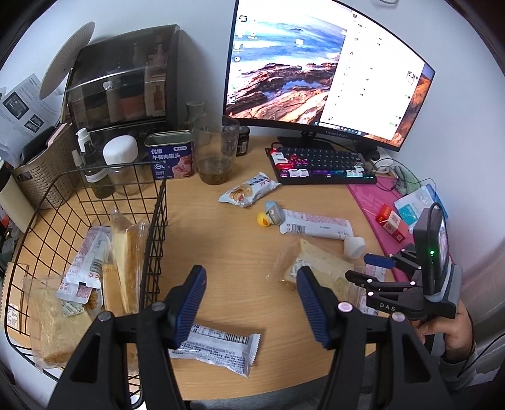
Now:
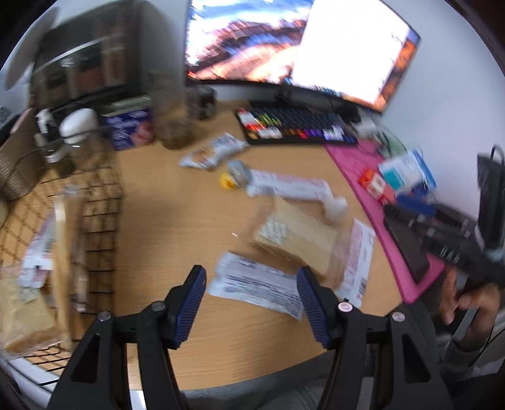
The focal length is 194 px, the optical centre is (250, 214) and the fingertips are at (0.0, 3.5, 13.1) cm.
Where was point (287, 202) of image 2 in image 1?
[311, 242]
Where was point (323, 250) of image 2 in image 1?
[342, 283]
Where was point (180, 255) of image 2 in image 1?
[221, 284]
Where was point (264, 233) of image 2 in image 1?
[292, 271]
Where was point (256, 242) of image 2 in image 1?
[287, 277]
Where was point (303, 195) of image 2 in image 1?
[328, 234]
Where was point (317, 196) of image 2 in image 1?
[339, 235]
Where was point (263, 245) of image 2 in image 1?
[290, 282]
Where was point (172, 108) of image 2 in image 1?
[208, 140]
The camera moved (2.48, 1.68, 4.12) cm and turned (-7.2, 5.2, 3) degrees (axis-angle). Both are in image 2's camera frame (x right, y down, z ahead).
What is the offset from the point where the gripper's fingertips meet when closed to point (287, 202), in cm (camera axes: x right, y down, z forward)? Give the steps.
In image 1: (311, 242)
Lens distortion: too large to triangulate
Depth by eye: about 27.4 cm
Right of the camera: about 5.4 cm
Down from the camera: about -1.7 cm
Offset = (right, down, depth) - fingertips = (5.4, -1.7, 27.4) - (0.0, 3.5, 13.1) = (5.4, -5.2, 14.3) cm
Would the fingertips close on that exact spot? no
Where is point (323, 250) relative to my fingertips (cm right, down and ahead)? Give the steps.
In image 1: (342, 283)
Lens distortion: too large to triangulate
Depth by eye: about 24.3 cm
Right of the camera: about 9.7 cm
Down from the camera: about 4.8 cm
Offset = (right, down, depth) - fingertips = (9.7, 4.8, 24.3) - (0.0, 3.5, 13.1) = (9.7, 1.3, 11.2) cm
Would the fingertips close on that exact spot? no
